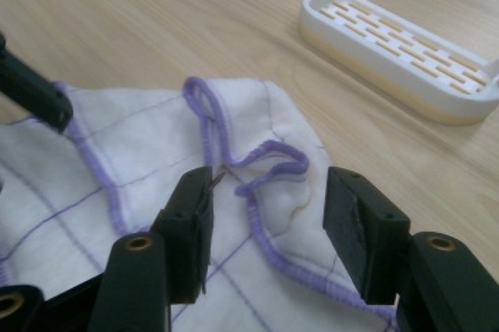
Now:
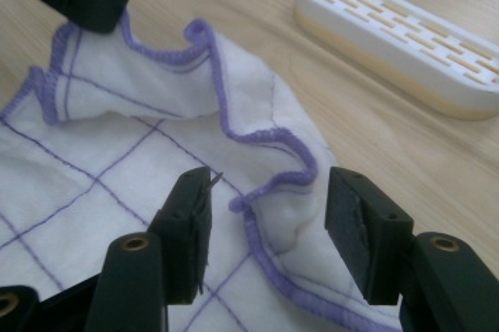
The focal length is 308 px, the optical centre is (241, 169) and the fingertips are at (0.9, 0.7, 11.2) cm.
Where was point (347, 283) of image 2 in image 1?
[331, 259]
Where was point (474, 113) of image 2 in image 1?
[458, 119]
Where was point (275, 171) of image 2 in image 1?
[275, 162]
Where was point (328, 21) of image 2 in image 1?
[329, 36]
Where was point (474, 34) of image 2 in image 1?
[462, 48]
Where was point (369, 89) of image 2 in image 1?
[364, 97]
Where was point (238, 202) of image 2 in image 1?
[242, 188]
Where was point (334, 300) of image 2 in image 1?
[319, 273]
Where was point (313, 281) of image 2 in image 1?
[302, 258]
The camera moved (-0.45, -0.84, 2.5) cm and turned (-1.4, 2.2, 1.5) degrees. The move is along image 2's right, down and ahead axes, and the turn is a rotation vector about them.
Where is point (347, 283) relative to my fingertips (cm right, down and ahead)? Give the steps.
In image 1: (331, 259)
Lens distortion: small
Corrected for the turn = (331, 259) rotated by (1.4, -2.2, -1.5) degrees = (320, 248)
Disparity in y = 248 - 283 = -35 px
Pixels from centre = 248 - 169 = 79 px
Depth = (focal length * move down - pixels from centre * move ahead) / disparity = (308 * (-0.84) - 79 * 2.5) / (-35) = (-258.72 - 197.5) / (-35) = -456.22 / (-35) = 13.0 cm
Right of the camera = (x - centre x) * depth / focal length = (347 - 241) * 13.0 / 308 = 4.5 cm
Down from the camera = (y - centre y) * depth / focal length = (283 - 169) * 13.0 / 308 = 4.8 cm
Offset = (right, down, depth) - fingertips = (4.5, 4.8, 13.0) - (0.9, 0.7, 11.2) = (3.6, 4.1, 1.8) cm
If I closed now, would that point be between the fingertips? no
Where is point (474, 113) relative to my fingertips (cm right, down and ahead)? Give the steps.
In image 1: (458, 119)
Lens distortion: small
Corrected for the turn = (458, 119) rotated by (1.4, -2.2, -1.5) degrees = (440, 107)
Disparity in x = 440 - 474 = -34 px
Pixels from centre = 440 - 241 = 199 px
Depth = (focal length * move right - pixels from centre * move ahead) / disparity = (308 * (-0.45) - 199 * 2.5) / (-34) = (-138.6 - 497.5) / (-34) = -636.1 / (-34) = 18.7 cm
Right of the camera ≈ 14.3 cm
Down from the camera ≈ -3.4 cm
Offset = (right, down, depth) - fingertips = (14.3, -3.4, 18.7) - (0.9, 0.7, 11.2) = (13.4, -4.1, 7.5) cm
If I closed now, would that point be between the fingertips? no
